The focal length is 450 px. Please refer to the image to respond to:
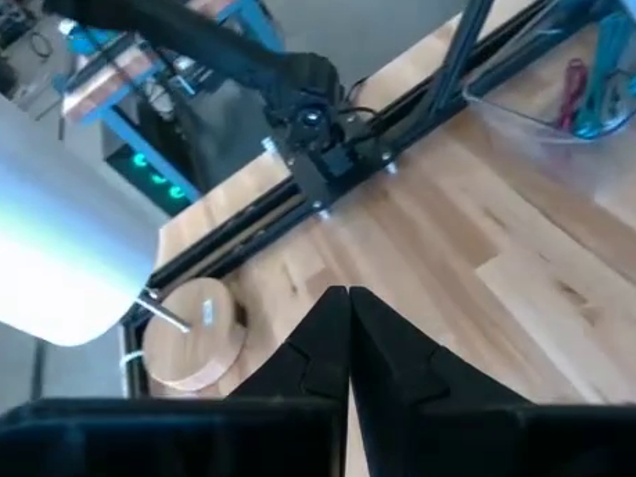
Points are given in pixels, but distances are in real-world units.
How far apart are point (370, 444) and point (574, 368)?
1.153ft

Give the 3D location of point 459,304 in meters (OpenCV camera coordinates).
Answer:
(0.138, 0.064, 0.440)

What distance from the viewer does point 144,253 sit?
0.416m

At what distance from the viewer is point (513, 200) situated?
1.564 ft

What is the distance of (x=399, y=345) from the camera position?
75 mm

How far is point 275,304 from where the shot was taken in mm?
543

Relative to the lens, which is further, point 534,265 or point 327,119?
point 327,119

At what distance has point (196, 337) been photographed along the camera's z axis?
1.718 ft

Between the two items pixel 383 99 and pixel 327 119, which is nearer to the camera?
pixel 327 119

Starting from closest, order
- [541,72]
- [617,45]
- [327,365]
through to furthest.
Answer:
[327,365], [617,45], [541,72]

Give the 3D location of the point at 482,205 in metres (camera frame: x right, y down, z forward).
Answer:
(0.179, -0.035, 0.490)

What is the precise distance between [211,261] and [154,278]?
9.4cm

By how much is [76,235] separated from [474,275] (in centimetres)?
36.4

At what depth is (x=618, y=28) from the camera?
50.1 centimetres

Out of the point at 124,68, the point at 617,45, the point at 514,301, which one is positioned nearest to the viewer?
the point at 514,301

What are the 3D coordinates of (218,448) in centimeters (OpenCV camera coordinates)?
(-0.8, 1.7, 3.5)

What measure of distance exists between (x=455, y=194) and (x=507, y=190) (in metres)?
0.056

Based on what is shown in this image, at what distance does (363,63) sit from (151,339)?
6.967ft

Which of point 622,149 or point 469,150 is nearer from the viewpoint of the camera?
point 622,149

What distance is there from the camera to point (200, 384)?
0.513m

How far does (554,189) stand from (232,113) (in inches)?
81.58

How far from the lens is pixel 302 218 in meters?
0.600

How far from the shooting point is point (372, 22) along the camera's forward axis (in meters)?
2.540
